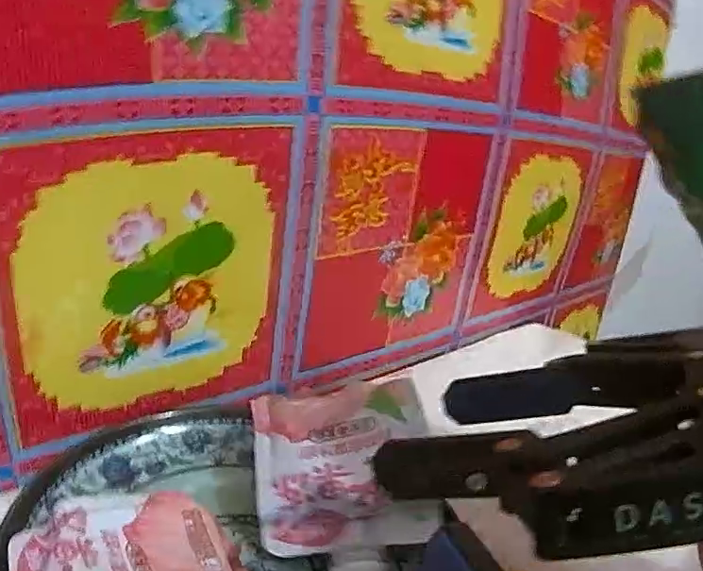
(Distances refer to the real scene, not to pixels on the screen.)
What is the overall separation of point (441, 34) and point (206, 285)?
0.572ft

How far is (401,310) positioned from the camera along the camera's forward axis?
0.339 metres

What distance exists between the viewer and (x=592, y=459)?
12.4 centimetres

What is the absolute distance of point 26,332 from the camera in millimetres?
190

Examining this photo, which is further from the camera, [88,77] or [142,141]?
[142,141]

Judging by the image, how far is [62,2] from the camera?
15.5cm

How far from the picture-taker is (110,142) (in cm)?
18.7

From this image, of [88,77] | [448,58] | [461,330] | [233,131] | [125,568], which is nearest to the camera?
[125,568]

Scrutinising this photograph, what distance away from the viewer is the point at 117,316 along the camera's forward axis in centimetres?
21.6

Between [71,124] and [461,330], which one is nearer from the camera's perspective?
[71,124]

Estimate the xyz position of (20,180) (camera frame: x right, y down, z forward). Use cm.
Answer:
(-10.9, -3.9, 16.9)

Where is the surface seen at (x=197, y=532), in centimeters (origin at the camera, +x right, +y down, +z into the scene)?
(-4.8, 8.0, 17.0)

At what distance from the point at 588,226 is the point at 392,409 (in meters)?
0.335

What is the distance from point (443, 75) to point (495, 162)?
79mm

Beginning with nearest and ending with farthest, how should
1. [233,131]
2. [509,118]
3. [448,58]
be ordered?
1. [233,131]
2. [448,58]
3. [509,118]

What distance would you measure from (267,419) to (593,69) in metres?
0.352

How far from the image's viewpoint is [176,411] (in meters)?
0.248

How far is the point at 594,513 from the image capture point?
112 millimetres

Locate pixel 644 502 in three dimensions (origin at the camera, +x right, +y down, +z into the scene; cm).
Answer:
(6.6, 4.3, 10.8)

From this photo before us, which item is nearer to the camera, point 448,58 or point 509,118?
point 448,58

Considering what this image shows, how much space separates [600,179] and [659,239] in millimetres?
255

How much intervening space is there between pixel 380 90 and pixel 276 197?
74 millimetres

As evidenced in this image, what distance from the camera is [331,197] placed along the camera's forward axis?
0.884 ft
